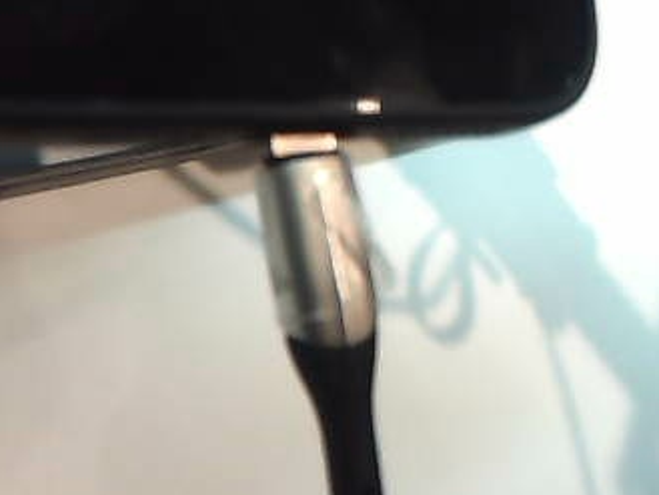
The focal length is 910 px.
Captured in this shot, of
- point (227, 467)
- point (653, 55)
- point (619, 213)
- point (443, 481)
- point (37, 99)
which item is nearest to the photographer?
point (37, 99)

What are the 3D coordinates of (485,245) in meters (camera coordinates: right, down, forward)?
(0.050, 0.000, 0.287)

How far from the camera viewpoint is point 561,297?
30.6 cm

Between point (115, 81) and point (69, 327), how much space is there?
0.12 m

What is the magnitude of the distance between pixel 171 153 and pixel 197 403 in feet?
0.18

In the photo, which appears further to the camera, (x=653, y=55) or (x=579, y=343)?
(x=653, y=55)

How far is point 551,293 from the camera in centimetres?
30.2

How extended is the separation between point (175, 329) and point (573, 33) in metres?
0.13

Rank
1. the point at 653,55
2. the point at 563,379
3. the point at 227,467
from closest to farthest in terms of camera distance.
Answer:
1. the point at 227,467
2. the point at 563,379
3. the point at 653,55

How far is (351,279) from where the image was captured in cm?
9.1

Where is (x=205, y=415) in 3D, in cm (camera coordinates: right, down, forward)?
(-2.6, 3.6, 20.7)

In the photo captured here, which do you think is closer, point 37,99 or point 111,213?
point 37,99

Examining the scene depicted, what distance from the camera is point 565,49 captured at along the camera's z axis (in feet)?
0.33

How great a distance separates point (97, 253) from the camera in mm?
202

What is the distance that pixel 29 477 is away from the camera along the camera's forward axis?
18.1 centimetres

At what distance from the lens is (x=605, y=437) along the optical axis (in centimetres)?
29.7

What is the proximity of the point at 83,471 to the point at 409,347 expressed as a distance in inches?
3.75

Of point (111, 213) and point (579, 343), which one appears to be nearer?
point (111, 213)

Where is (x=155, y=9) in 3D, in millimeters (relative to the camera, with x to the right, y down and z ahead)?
(-15, -21, 83)

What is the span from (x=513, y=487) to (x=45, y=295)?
0.14m

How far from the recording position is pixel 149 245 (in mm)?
210

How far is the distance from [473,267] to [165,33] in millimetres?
208

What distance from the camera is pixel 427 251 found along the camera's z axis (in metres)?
0.27
